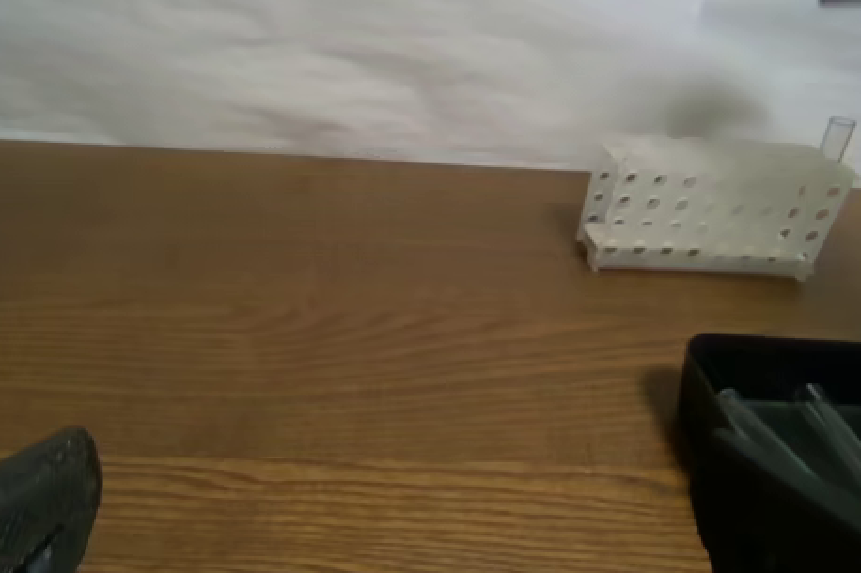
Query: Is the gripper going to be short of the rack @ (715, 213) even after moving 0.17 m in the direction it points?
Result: Yes
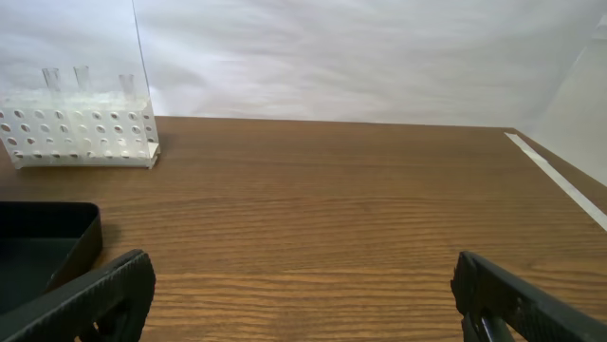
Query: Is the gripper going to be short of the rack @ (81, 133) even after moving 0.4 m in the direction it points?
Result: No
